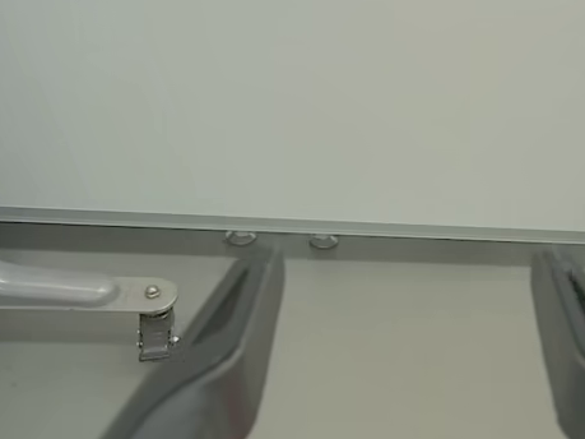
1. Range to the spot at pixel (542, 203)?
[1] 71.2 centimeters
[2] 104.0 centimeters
[1] 71.2 centimeters
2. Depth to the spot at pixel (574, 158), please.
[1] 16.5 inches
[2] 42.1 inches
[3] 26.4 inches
[3] 26.4 inches
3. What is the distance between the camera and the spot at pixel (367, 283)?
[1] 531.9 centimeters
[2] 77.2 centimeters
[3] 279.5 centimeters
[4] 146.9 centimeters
[2] 77.2 centimeters
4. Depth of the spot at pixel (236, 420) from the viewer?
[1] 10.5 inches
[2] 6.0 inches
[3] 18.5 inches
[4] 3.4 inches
[4] 3.4 inches
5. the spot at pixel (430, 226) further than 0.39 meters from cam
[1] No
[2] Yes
[2] Yes
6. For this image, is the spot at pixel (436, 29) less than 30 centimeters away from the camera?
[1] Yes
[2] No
[2] No
